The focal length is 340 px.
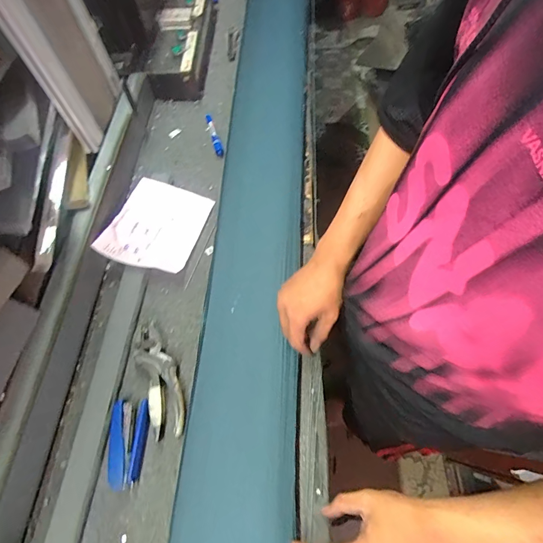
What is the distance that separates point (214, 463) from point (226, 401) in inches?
3.20

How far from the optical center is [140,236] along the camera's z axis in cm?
63.1

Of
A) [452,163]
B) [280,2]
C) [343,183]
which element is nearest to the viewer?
[452,163]

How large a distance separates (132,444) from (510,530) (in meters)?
0.452

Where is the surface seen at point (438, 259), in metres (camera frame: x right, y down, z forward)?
(0.142, -0.010, 0.287)

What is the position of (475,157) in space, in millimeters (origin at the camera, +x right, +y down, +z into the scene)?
(144, -81, 235)

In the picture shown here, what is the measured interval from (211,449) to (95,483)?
164mm

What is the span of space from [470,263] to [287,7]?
1.232m

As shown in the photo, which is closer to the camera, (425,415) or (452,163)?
(452,163)

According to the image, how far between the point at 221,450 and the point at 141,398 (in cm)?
14.4

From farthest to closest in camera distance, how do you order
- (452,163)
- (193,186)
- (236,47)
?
(236,47)
(193,186)
(452,163)

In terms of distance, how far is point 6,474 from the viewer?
442 millimetres

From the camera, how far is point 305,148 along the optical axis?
0.760 metres

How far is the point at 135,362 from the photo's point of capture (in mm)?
543

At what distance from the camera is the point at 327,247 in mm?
484

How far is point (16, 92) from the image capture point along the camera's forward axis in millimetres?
492

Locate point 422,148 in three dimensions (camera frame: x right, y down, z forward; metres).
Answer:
(0.132, -0.108, 0.291)

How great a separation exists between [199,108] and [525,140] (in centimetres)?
81.9

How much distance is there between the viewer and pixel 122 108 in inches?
28.50

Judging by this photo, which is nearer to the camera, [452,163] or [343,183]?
[452,163]

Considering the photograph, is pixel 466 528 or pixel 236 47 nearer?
pixel 466 528

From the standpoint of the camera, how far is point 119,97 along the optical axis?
719mm

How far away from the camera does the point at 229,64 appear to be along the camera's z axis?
0.931 metres
